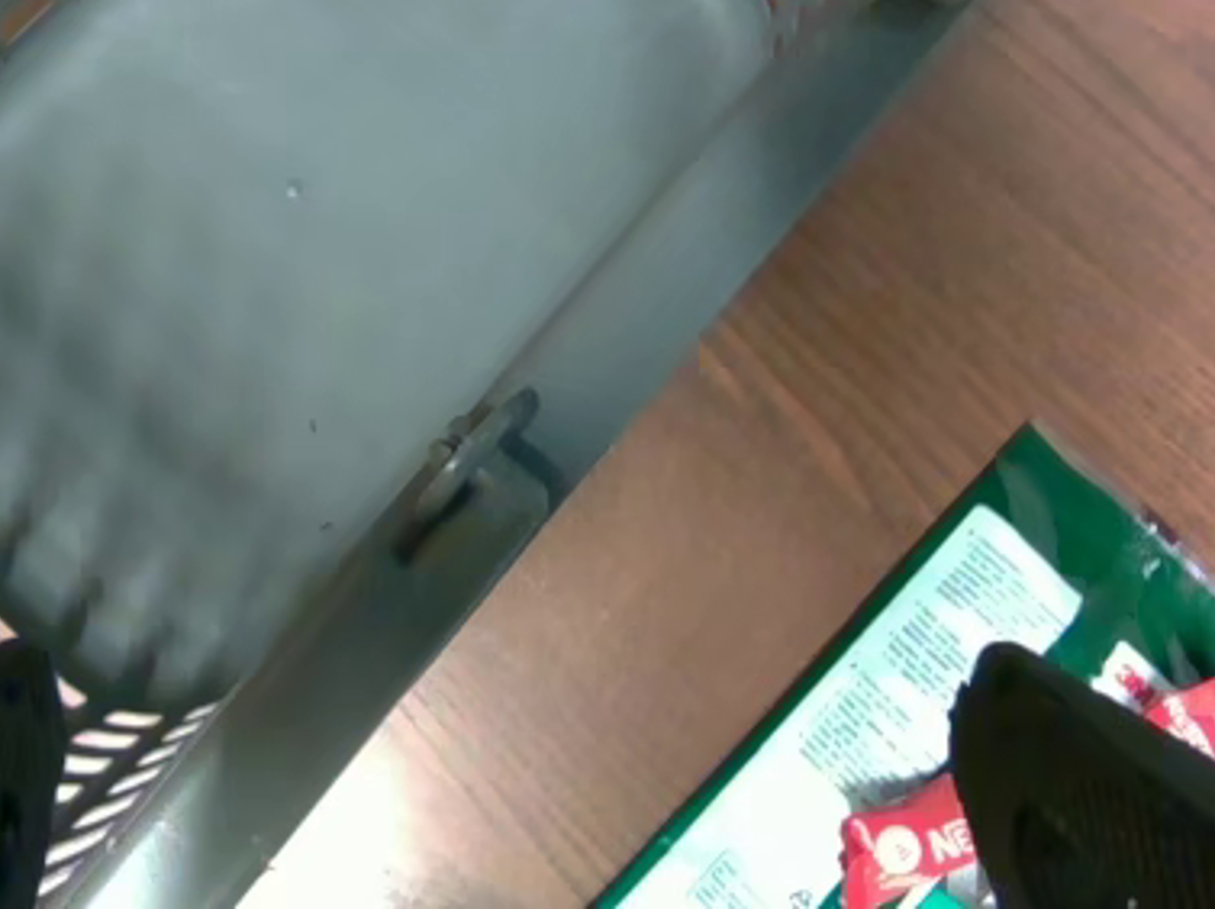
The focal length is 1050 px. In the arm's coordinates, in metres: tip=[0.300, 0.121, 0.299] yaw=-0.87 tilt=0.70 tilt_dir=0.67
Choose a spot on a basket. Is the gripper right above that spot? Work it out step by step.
Basket: at (153, 136)
Where the gripper would land: (474, 615)
Offset right in the image ≈ -0.132 m
Offset up in the image ≈ 0.185 m
Image right, in the arm's axes = (cos(yaw), sin(yaw)) = (cos(-0.87), sin(-0.87)) = (0.645, -0.764)
Image up, in the arm's axes = (-sin(yaw), cos(yaw)) = (0.764, 0.645)
Move = offset right × image right + offset up × image up = -0.132 × (0.645, -0.764) + 0.185 × (0.764, 0.645) = (0.056, 0.220) m
Goal = tip + move = (0.300, 0.121) + (0.056, 0.220) = (0.356, 0.341) m
Distance to move = √(0.056² + 0.220²) = 0.227 m
Lined up (within 0.02 m)? 0.227 ≥ 0.02, so no
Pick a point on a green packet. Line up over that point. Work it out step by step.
Green packet: at (1049, 568)
Where the gripper would land: (474, 615)
Offset right in the image ≈ 0.220 m
Offset up in the image ≈ 0.019 m
Image right, in the arm's axes = (cos(yaw), sin(yaw)) = (cos(-0.87), sin(-0.87)) = (0.645, -0.764)
Image up, in the arm's axes = (-sin(yaw), cos(yaw)) = (0.764, 0.645)
Move = offset right × image right + offset up × image up = 0.220 × (0.645, -0.764) + 0.019 × (0.764, 0.645) = (0.156, -0.156) m
Goal = tip + move = (0.300, 0.121) + (0.156, -0.156) = (0.456, -0.035) m
Distance to move = √(0.156² + (-0.156)²) = 0.221 m
Lined up before moving (within 0.02 m)? 0.221 ≥ 0.02, so no
